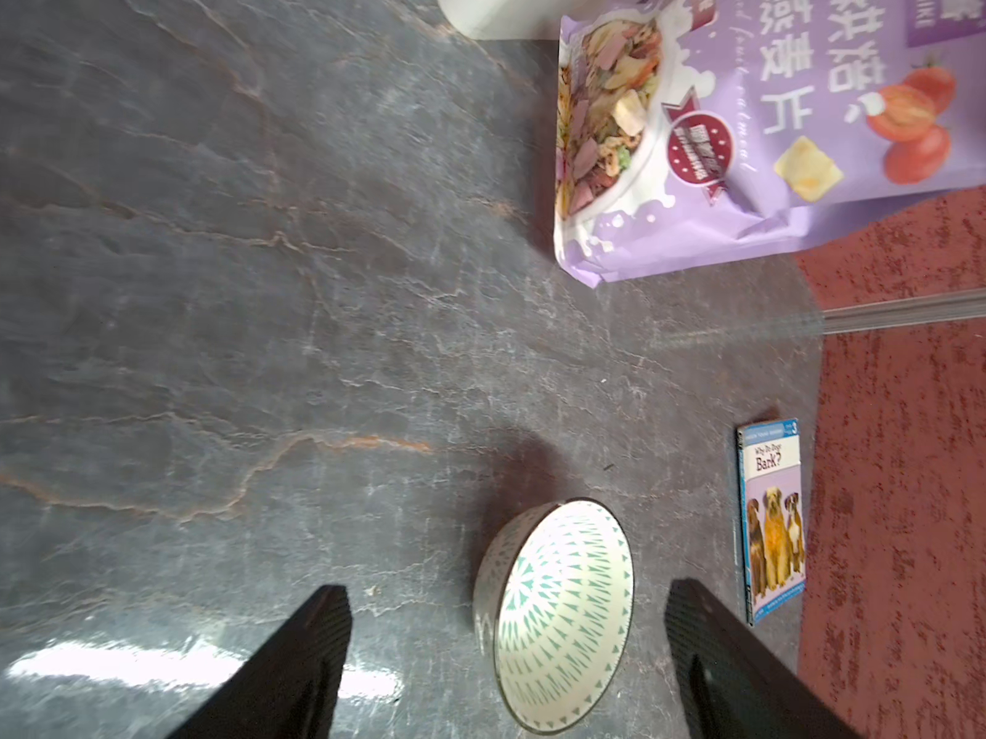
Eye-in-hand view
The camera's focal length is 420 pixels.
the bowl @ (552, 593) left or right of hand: right
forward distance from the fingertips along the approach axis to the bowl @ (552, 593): 5.1 inches
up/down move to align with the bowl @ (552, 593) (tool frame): 6.9 inches down
